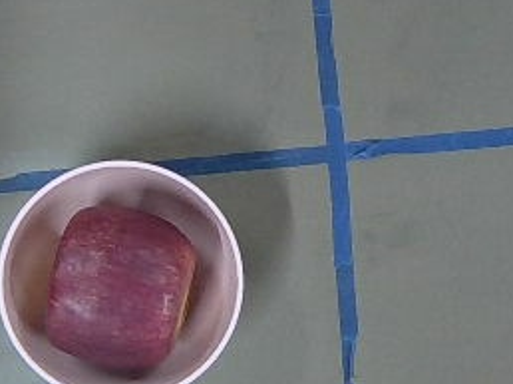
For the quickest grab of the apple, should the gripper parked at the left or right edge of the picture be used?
left
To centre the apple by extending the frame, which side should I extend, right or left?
left
